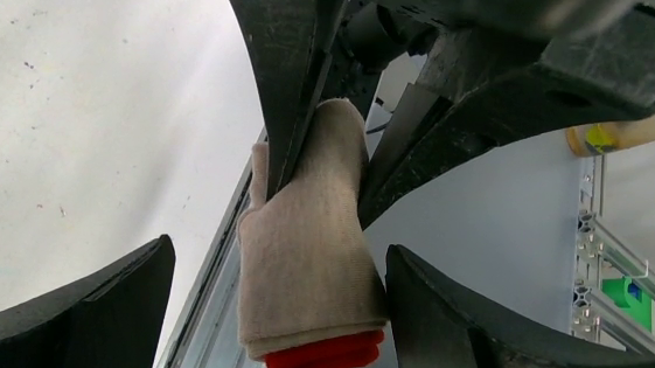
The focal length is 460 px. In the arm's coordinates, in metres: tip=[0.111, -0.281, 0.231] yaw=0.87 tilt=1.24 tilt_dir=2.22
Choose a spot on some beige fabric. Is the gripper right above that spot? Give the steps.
Beige fabric: pixel (311, 285)
Spot straight below the gripper: (279, 248)
Error right in the picture ≈ 0.000 m
Error up in the picture ≈ -0.013 m
Picture right, in the arm's axes = (cos(yaw), sin(yaw)) = (cos(0.87), sin(0.87)) = (0.645, 0.764)
Picture up, in the arm's axes = (-sin(yaw), cos(yaw)) = (-0.764, 0.645)
Move = error right × picture right + error up × picture up = 0.000 × (0.645, 0.764) + (-0.013) × (-0.764, 0.645) = (0.010, -0.008) m
Goal = tip + move = (0.111, -0.281) + (0.010, -0.008) = (0.121, -0.289) m
Distance to move = √(0.010² + (-0.008)²) = 0.013 m
Lined up (within 0.02 m)? 0.013 < 0.02, so yes
